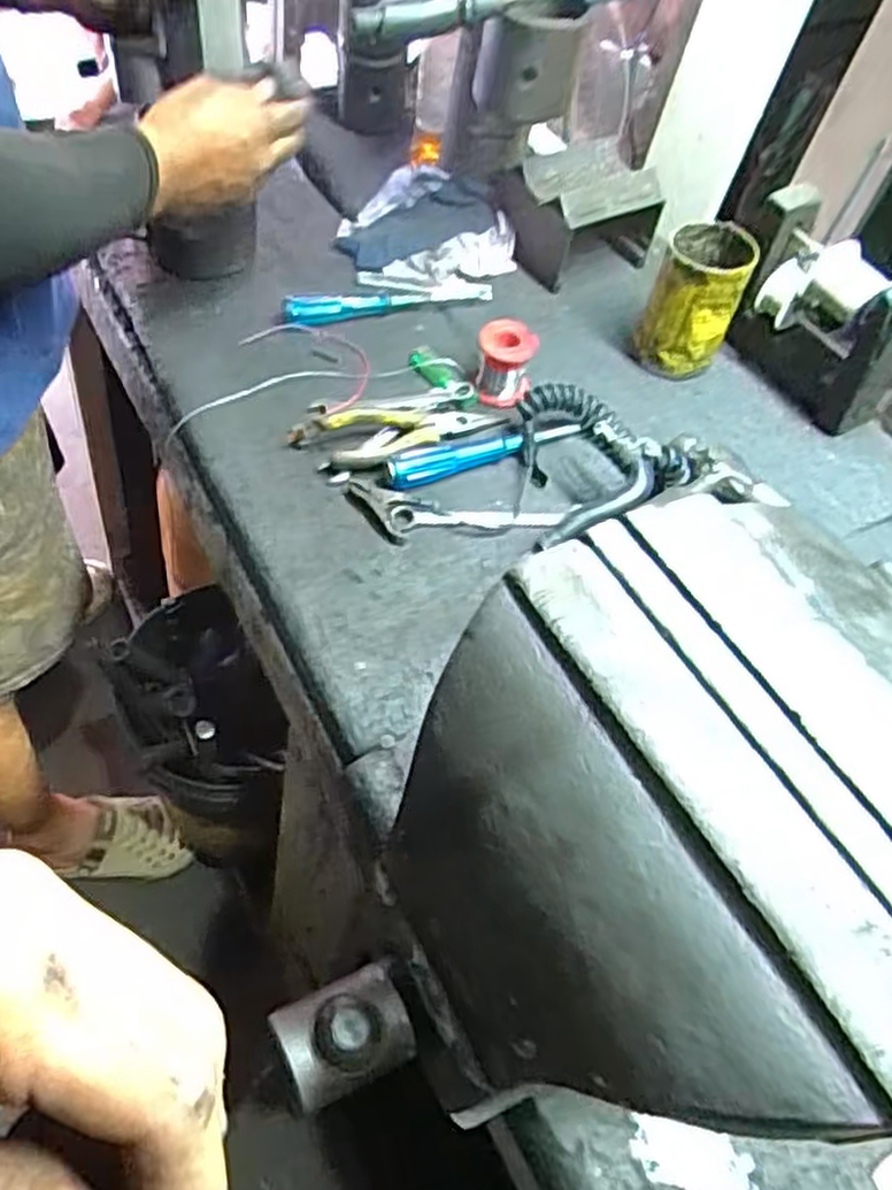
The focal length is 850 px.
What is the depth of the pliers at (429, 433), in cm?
71.7
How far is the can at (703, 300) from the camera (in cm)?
77.1
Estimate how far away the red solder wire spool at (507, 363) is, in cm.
74.8
